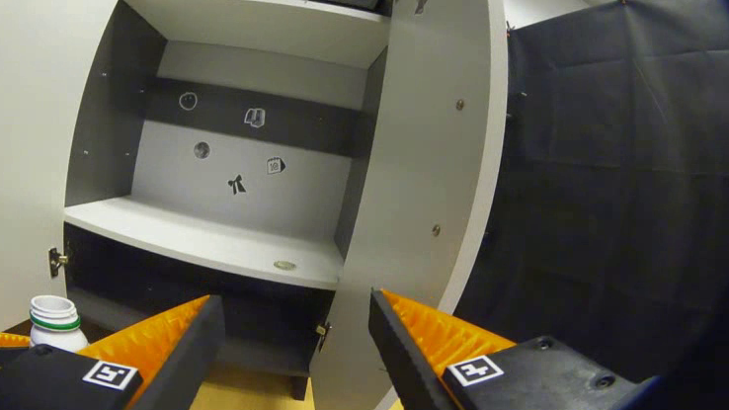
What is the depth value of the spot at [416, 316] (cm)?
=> 13.1 centimeters
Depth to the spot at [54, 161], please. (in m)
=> 0.285 meters
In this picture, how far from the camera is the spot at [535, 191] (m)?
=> 0.982 meters
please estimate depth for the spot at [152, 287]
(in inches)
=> 22.4 inches
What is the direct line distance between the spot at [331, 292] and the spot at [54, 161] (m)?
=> 0.490 meters
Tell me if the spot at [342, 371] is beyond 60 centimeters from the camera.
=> no
